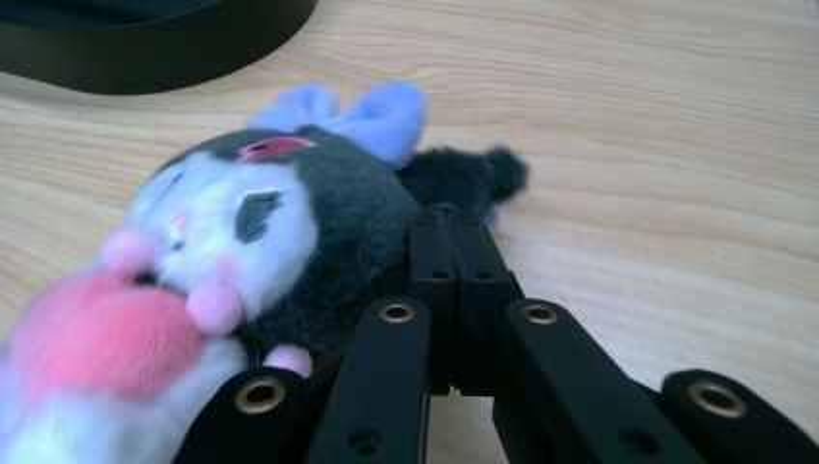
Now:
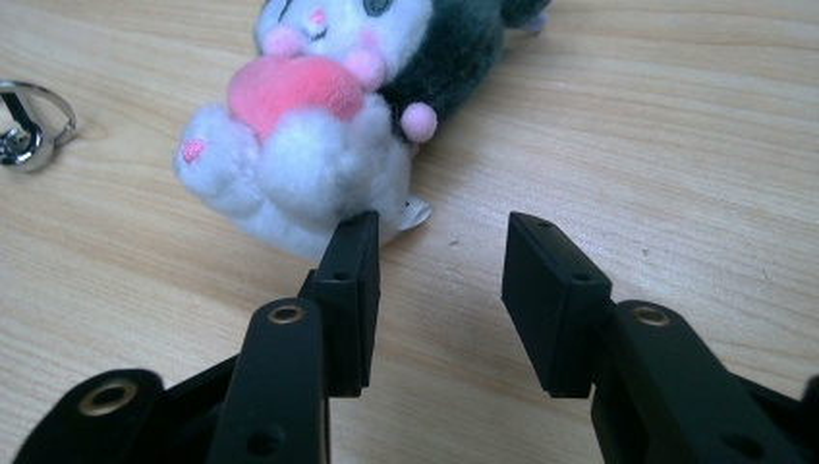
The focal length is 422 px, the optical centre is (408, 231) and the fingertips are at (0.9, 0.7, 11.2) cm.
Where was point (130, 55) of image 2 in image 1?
[16, 208]
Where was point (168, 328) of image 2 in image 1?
out of view
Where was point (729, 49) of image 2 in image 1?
[681, 240]
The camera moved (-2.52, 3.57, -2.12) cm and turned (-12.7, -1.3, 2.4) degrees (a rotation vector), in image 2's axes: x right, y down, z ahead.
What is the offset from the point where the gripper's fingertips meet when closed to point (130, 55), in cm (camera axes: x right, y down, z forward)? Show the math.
In image 1: (16, 208)
Lens distortion: small
Corrected for the turn = (16, 208) rotated by (12.7, 1.3, -2.4) degrees = (19, 130)
Shift in x = 19 - 130 = -111 px
Pixels from centre = 19 - 408 = -389 px
Depth = (focal length * move right - pixels from centre * move ahead) / shift = (422 * (-2.52) - (-389) * (-2.12)) / (-111) = (-1063.44 - 824.68) / (-111) = -1888.12 / (-111) = 17.0 cm
Right of the camera: about -11.4 cm
Down from the camera: about -7.2 cm
Offset = (right, down, depth) - fingertips = (-11.4, -7.2, 17.0) - (0.9, 0.7, 11.2) = (-12.3, -7.9, 5.8) cm
If I closed now, would that point be between the fingertips? no
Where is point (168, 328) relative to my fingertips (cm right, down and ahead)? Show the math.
In image 1: out of view, so can't triangulate
Depth by eye: about 12.7 cm
Right of the camera = (x - centre x) * depth / focal length = (168 - 408) * 12.7 / 422 = -7.2 cm
Down from the camera = (y - centre y) * depth / focal length = (328 - 231) * 12.7 / 422 = 2.9 cm
Offset = (right, down, depth) - fingertips = (-7.2, 2.9, 12.7) - (0.9, 0.7, 11.2) = (-8.1, 2.2, 1.5) cm
If I closed now, would that point be between the fingertips? no
